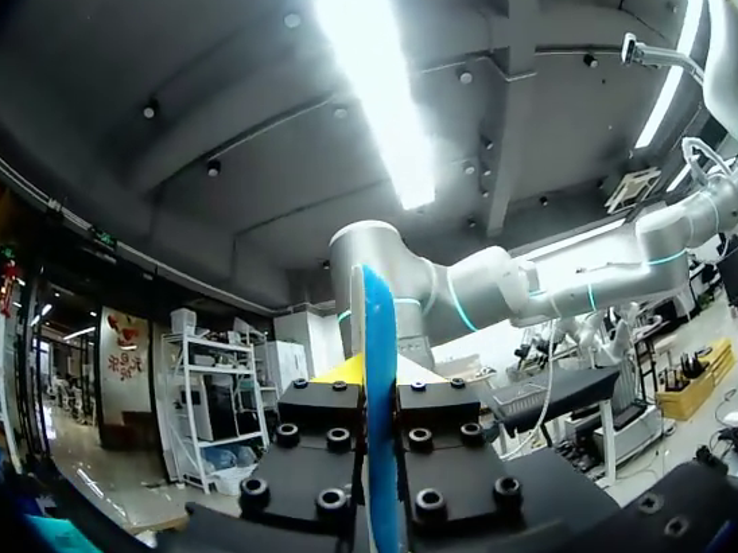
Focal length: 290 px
- depth from camera for the insole @ (379, 341)
Measure in cm.
- 9 cm
- how far away is the insole @ (379, 341) from the surface at (458, 357)
Measure in cm.
- 495 cm
- Pick the nearer of the surface at (449, 20) and the surface at (267, 125).
- The surface at (449, 20)
- Please report the distance between the lens and the surface at (171, 82). Measure in cm.
- 152 cm
- What is the range offset of the surface at (458, 357) behind the surface at (239, 320)? Measure in cm.
- 68 cm
- Need the farther of the surface at (311, 20) and the surface at (419, 112) from the camera.
- The surface at (419, 112)
